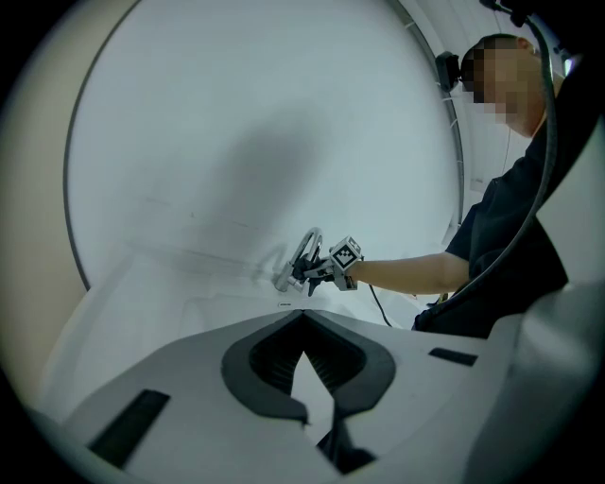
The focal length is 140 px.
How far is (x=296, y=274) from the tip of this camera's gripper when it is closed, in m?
0.370

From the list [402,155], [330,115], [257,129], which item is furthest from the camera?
[402,155]

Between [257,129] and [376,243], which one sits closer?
[257,129]

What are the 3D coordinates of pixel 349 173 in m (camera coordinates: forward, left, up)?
(0.518, -0.181, 0.262)

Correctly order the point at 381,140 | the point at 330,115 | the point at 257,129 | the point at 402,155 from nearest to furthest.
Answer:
1. the point at 257,129
2. the point at 330,115
3. the point at 381,140
4. the point at 402,155

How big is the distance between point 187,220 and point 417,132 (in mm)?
1251

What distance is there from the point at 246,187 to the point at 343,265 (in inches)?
14.08

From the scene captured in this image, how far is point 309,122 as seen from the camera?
38.1cm

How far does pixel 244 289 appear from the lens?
1.383 feet

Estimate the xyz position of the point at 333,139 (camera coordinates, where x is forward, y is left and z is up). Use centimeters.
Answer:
(43.6, -10.5, 35.3)

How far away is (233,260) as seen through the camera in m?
0.445

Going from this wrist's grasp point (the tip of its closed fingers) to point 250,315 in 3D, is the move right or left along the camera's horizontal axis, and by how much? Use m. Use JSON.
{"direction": "left", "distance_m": 0.159}

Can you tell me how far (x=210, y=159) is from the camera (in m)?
0.310

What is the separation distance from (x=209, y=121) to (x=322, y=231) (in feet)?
1.693

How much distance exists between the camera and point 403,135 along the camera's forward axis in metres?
0.579

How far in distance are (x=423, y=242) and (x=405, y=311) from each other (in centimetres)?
79.8

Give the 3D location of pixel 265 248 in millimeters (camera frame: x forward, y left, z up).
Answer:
(483, 130, -27)

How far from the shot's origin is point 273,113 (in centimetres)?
32.9

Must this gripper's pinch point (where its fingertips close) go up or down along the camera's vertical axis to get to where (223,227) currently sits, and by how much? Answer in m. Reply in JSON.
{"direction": "up", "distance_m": 0.092}

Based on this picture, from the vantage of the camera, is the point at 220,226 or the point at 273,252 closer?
the point at 220,226

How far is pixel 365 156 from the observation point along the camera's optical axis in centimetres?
52.1

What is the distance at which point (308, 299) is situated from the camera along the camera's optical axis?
21.03 inches

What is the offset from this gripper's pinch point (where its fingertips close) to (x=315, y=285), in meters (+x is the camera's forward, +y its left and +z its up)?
(0.375, -0.034, -0.106)

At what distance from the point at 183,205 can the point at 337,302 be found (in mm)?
675

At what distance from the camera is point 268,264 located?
1.685ft

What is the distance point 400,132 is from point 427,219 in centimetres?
94.2

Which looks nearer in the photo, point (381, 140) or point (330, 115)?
point (330, 115)
